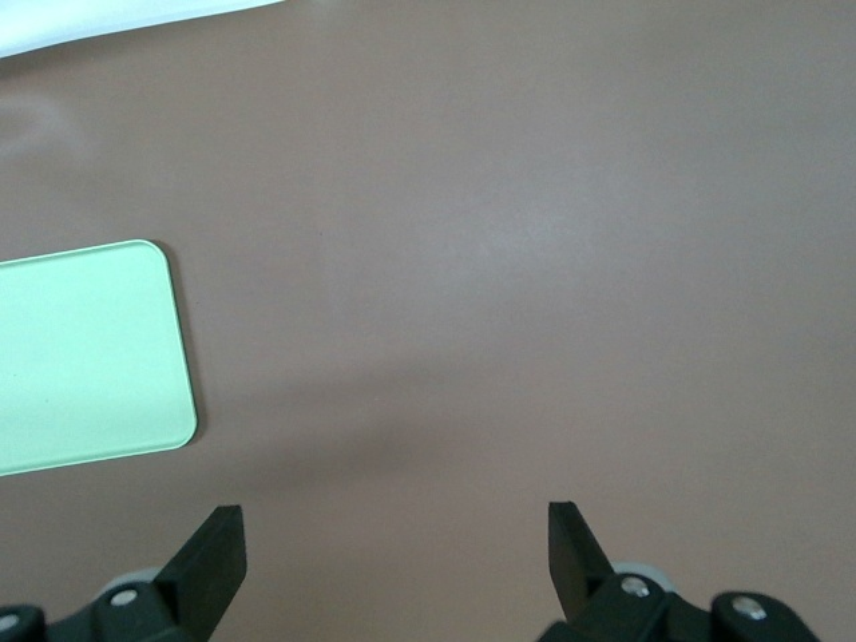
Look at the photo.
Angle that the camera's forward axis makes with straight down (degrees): 3
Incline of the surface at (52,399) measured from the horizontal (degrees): 2
